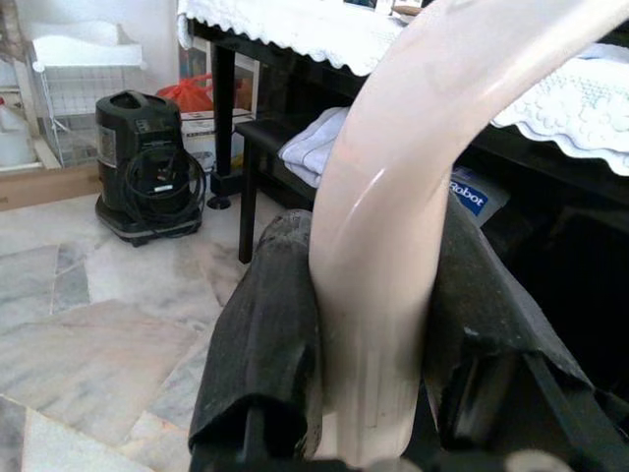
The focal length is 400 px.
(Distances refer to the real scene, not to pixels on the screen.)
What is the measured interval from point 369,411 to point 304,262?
33 mm

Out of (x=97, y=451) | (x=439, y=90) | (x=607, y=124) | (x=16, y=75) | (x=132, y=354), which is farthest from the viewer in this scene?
(x=16, y=75)

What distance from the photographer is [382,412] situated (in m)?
0.076

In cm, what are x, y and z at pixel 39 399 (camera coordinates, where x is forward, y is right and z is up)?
(79.4, -57.1, -35.9)

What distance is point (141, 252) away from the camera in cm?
119.1

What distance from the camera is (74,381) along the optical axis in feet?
2.735

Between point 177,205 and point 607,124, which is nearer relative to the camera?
point 607,124

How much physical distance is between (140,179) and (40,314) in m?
0.417

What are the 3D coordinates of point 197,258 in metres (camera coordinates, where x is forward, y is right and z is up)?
(1.212, -0.375, -0.102)

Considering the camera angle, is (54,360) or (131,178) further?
(131,178)

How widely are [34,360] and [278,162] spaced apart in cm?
70.4

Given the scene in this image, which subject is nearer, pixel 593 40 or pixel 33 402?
pixel 593 40

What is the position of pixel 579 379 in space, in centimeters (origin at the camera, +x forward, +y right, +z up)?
(6.2, 4.1, -2.4)

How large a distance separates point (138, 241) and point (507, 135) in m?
1.037

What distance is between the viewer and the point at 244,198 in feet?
3.688

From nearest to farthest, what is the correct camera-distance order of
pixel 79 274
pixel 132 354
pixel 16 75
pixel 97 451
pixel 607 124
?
pixel 607 124, pixel 97 451, pixel 132 354, pixel 79 274, pixel 16 75

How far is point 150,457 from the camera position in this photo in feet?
2.430

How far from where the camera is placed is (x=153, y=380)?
0.861m

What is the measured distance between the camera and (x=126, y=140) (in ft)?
3.528

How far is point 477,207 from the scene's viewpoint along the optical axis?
0.737 m

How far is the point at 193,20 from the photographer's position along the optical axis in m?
1.130

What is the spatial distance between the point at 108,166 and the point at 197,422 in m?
1.258

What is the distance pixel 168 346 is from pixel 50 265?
450 mm
